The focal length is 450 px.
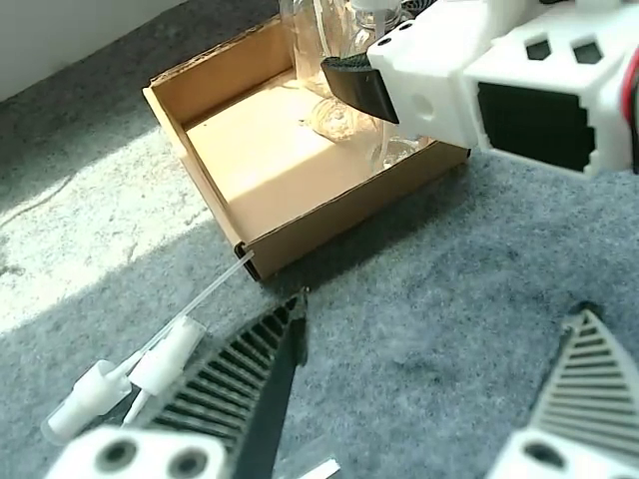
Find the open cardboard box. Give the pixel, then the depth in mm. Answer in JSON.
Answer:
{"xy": [262, 171], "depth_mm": 299}

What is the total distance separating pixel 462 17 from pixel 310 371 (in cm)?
17.1

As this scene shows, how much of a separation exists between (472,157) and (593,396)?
8.40 inches

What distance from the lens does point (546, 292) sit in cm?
23.0

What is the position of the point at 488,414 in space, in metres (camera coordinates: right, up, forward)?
(0.078, -0.080, 0.207)

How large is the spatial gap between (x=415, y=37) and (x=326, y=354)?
6.08 inches

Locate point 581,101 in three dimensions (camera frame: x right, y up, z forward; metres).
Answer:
(0.058, 0.030, 0.099)

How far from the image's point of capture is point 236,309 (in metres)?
0.253

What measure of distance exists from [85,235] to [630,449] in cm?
30.7

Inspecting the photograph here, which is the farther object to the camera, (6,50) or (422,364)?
(6,50)

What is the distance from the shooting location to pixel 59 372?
9.93 inches

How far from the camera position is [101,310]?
267mm

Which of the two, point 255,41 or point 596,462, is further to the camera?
point 255,41

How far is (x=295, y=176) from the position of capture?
29.2 centimetres

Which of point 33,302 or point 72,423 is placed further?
point 33,302

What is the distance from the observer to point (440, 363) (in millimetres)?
221

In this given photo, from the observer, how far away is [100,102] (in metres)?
0.364

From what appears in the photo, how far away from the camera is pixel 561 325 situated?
221 mm
